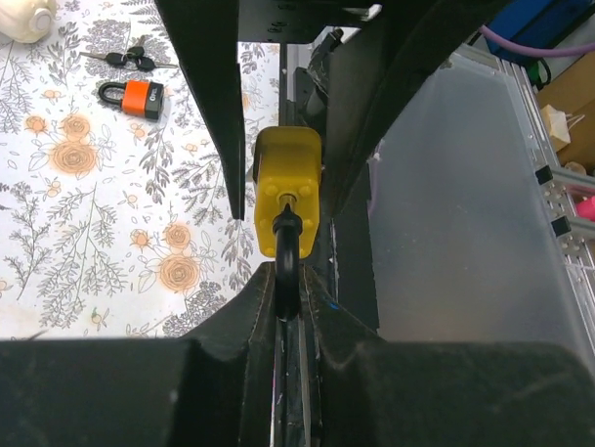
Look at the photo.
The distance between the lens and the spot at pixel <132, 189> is 42.2 centimeters.
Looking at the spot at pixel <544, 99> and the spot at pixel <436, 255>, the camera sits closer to the spot at pixel <436, 255>.
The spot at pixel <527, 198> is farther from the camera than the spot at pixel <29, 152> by 29.3 centimeters.
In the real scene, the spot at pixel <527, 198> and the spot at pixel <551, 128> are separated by 154.4 centimeters, point to point.
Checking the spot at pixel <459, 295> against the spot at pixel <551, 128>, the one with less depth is the spot at pixel <459, 295>.
